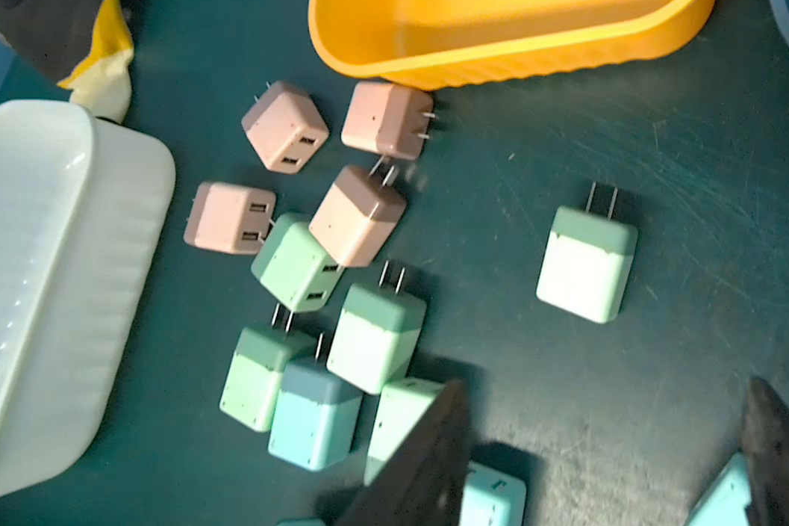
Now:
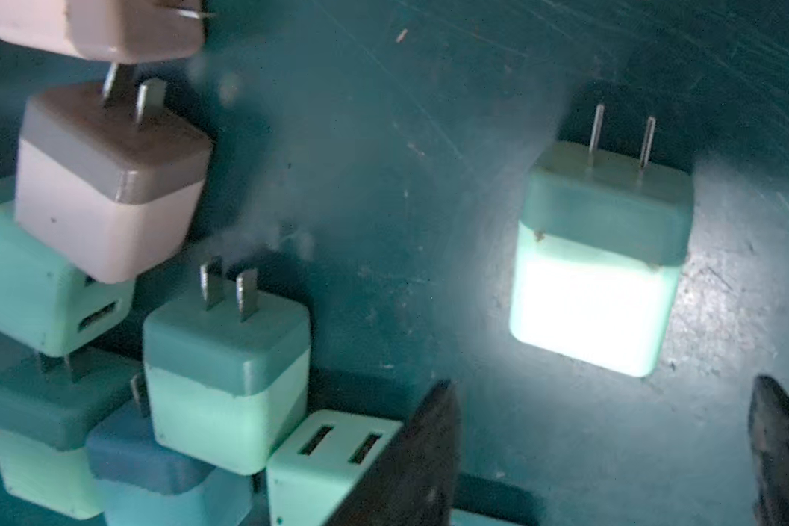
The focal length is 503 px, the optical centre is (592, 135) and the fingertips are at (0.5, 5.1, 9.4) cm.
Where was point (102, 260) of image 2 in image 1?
[346, 248]
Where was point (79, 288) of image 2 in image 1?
[319, 272]
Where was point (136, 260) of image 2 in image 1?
[356, 255]
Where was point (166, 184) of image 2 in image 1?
[387, 216]
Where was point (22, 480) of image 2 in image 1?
[233, 398]
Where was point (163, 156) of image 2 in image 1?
[391, 200]
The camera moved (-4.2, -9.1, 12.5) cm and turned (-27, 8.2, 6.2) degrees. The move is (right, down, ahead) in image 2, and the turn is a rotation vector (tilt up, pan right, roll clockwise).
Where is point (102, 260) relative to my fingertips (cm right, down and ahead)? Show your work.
Match in image 1: (346, 248)
Lens distortion: small
With the camera's turn undone = (346, 248) rotated by (27, -8.2, -6.2) degrees = (252, 39)
Shift in y = 39 - 260 = -221 px
Pixels from centre = 39 - 135 = -96 px
Depth = (focal length * move down - pixels from centre * move ahead) / shift = (503 * (-9.1) - (-96) * 12.5) / (-221) = (-4577.3 - (-1200)) / (-221) = -3377.3 / (-221) = 15.3 cm
Right of the camera: about -14.9 cm
Down from the camera: about 3.6 cm
Offset = (right, down, depth) - fingertips = (-14.9, 3.6, 15.3) - (0.5, 5.1, 9.4) = (-15.4, -1.5, 5.9) cm
Between the fingers? no
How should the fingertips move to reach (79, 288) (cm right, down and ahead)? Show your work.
Match in image 1: (319, 272)
Lens distortion: small
With the camera's turn undone = (319, 272) rotated by (27, -8.2, -6.2) degrees = (232, 67)
Shift in y = 67 - 288 = -221 px
Pixels from centre = 67 - 135 = -68 px
Depth = (focal length * move down - pixels from centre * move ahead) / shift = (503 * (-9.1) - (-68) * 12.5) / (-221) = (-4577.3 - (-850)) / (-221) = -3727.3 / (-221) = 16.9 cm
Right of the camera: about -17.3 cm
Down from the camera: about 4.9 cm
Offset = (right, down, depth) - fingertips = (-17.3, 4.9, 16.9) - (0.5, 5.1, 9.4) = (-17.8, -0.2, 7.5) cm
Between the fingers? no
